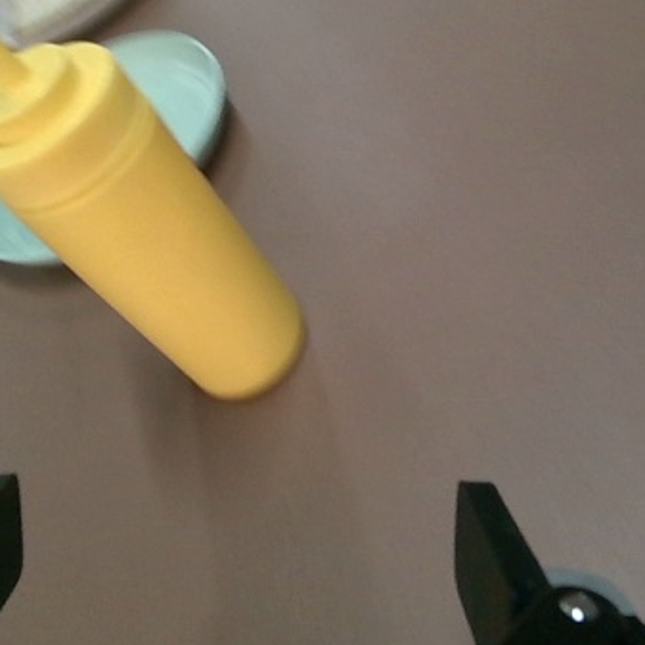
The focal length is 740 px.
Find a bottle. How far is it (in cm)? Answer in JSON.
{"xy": [62, 136], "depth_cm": 22.6}
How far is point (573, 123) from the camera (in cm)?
36.4
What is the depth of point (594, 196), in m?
0.334
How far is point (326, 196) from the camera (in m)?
0.402
